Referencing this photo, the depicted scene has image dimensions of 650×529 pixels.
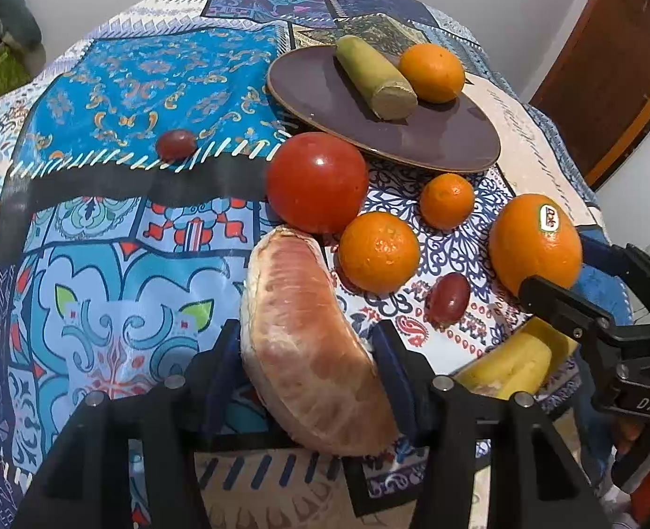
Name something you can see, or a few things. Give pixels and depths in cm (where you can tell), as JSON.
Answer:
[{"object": "grape", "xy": [449, 296], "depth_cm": 12.6}, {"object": "wooden door", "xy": [615, 68]}, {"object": "peeled pomelo wedge", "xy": [310, 355], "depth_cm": 9.7}, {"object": "tomato", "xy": [317, 181], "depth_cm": 11.6}]

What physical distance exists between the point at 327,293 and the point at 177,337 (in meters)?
0.064

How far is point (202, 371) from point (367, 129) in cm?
17.7

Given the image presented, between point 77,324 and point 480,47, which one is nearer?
point 77,324

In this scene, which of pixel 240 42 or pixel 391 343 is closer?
pixel 391 343

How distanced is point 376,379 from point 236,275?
0.073m

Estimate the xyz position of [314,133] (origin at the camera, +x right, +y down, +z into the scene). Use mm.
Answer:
(-4, -61, 124)

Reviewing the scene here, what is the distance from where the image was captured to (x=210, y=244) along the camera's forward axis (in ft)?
0.417

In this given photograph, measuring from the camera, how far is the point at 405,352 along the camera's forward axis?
0.305 feet

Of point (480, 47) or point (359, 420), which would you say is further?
point (480, 47)

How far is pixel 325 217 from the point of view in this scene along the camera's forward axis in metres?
0.124

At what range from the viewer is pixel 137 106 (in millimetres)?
155

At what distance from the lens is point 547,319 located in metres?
0.105

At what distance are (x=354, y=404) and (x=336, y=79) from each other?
0.233m

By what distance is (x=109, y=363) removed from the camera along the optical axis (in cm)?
8.6

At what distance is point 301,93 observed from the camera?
0.596ft

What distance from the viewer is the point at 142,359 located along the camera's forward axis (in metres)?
0.092

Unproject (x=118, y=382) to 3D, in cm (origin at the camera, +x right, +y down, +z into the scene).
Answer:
(-7.9, 4.6, 8.3)
